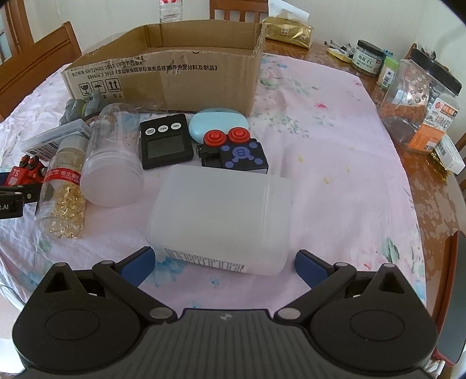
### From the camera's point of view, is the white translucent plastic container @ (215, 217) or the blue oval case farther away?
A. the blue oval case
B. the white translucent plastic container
A.

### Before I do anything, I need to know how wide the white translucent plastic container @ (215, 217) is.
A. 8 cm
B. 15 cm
A.

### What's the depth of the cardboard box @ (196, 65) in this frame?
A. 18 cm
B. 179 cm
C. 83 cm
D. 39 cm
A.

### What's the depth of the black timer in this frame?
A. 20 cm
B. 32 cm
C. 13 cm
A.

